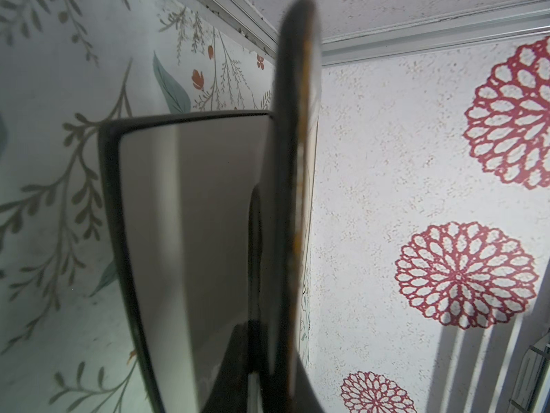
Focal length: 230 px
Tell me how far into the scene the spot at <448, 243> sits, measured from the camera. Round it.
=> 0.46 meters.
The spot at <448, 243> from the spot at <373, 164>, distance? Round it.
=> 0.20 meters.
Check whether the distance from the camera to the spot at <373, 164> is below 0.3 meters. (Y/N)
=> N.
